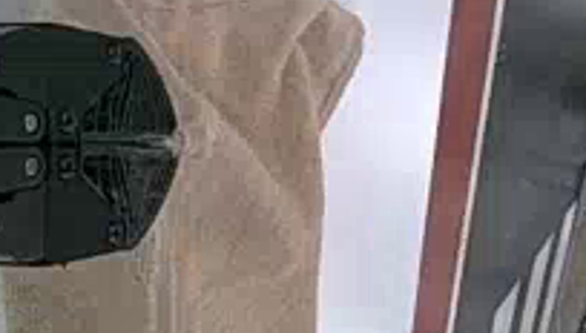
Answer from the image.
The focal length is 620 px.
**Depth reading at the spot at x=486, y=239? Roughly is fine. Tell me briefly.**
The camera is 3.8 m from the spot at x=486, y=239.

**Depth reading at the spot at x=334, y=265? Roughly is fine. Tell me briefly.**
The camera is 0.5 m from the spot at x=334, y=265.

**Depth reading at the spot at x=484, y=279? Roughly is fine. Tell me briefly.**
The camera is 4.1 m from the spot at x=484, y=279.

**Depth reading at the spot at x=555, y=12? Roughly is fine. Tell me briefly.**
The camera is 3.7 m from the spot at x=555, y=12.

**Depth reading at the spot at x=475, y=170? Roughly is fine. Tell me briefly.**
The camera is 3.3 m from the spot at x=475, y=170.

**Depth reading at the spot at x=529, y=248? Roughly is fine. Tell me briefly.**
The camera is 5.0 m from the spot at x=529, y=248.

